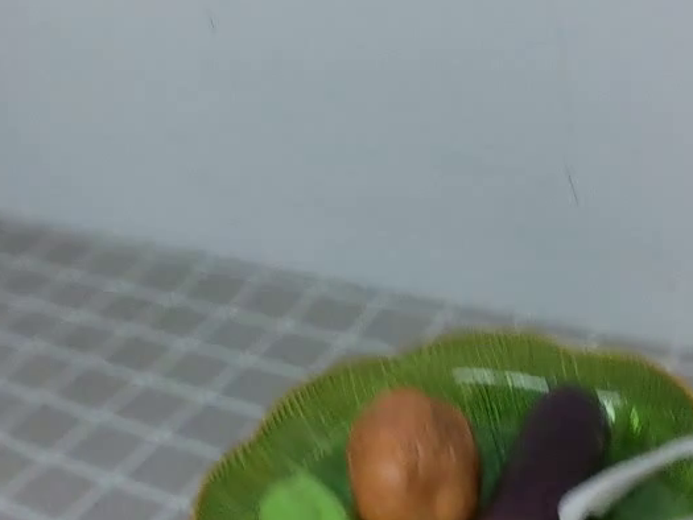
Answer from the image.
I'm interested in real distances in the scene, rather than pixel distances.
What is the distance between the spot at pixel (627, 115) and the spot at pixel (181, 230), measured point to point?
Around 29.4 centimetres
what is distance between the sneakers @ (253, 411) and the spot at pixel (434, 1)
I'd need a view that shows the sneakers, and this one doesn't.
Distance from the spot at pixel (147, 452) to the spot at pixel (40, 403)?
Around 7.6 centimetres
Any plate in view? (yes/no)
Yes
